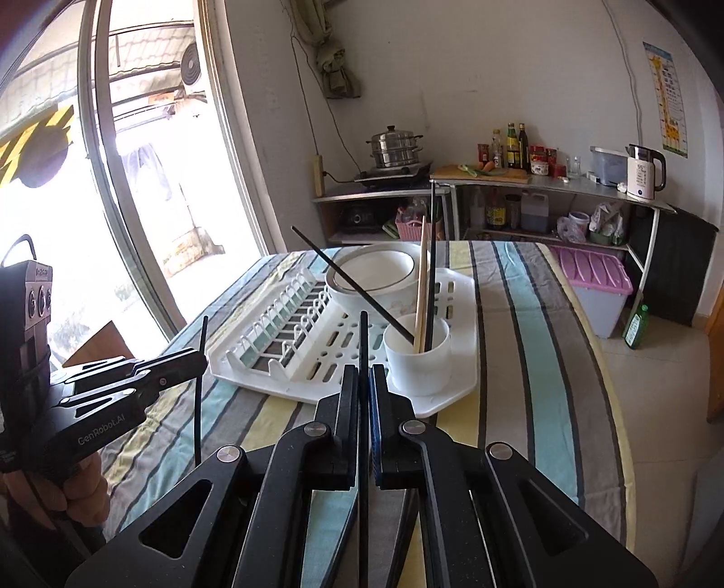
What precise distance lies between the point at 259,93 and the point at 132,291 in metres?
1.05

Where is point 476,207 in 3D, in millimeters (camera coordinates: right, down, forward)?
(631, -518, 1354)

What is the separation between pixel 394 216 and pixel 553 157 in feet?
3.19

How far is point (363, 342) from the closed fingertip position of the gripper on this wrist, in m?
0.02

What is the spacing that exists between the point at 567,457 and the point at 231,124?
1.51 m

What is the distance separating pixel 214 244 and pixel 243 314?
3.18 m

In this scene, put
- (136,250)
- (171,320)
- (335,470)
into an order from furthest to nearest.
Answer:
(171,320) → (136,250) → (335,470)

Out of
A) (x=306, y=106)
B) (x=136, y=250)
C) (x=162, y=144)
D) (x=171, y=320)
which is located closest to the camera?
(x=136, y=250)

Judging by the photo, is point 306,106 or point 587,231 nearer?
point 587,231

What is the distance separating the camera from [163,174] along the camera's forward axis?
1.98 m

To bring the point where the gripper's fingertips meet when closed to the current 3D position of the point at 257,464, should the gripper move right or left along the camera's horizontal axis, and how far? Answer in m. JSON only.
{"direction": "left", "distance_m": 0.031}

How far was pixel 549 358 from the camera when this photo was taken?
0.924 feet

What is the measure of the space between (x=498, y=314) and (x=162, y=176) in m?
2.92

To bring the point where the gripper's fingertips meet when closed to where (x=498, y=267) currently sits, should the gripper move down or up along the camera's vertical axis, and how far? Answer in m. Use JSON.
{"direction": "up", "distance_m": 0.103}

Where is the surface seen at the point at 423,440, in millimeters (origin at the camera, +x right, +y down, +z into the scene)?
(18, 40, 72)

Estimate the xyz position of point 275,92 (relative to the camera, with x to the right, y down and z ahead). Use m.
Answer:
(-0.421, -1.049, 1.048)

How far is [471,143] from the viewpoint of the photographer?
1.28m

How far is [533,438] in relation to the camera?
0.21m

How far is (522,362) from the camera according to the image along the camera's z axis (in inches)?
11.45

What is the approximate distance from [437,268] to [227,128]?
119.4cm

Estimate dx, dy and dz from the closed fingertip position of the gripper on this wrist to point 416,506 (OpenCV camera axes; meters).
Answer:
(0.047, 0.138, 0.061)

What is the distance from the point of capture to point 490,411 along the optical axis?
252 mm

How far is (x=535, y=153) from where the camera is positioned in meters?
1.08

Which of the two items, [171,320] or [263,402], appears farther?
[171,320]

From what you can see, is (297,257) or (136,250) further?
(136,250)

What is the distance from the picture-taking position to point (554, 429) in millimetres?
208

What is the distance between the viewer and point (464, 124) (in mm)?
1241
